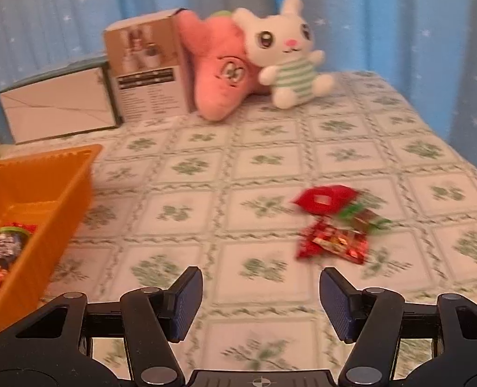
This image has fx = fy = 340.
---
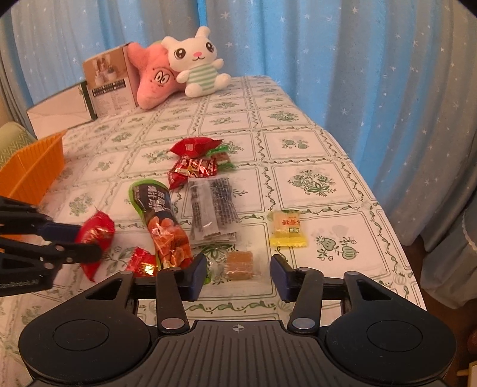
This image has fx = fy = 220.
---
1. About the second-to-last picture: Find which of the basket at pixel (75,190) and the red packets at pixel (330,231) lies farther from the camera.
Comparing the red packets at pixel (330,231) and the basket at pixel (75,190), the more distant object is the basket.
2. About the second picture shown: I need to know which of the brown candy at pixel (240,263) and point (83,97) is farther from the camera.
Between point (83,97) and the brown candy at pixel (240,263), the one that lies farther from the camera is point (83,97).
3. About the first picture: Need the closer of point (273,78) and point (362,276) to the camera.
Between point (273,78) and point (362,276), the one more in the foreground is point (362,276).
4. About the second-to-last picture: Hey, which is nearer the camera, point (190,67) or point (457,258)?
Of point (457,258) and point (190,67), the one nearer the lens is point (457,258).
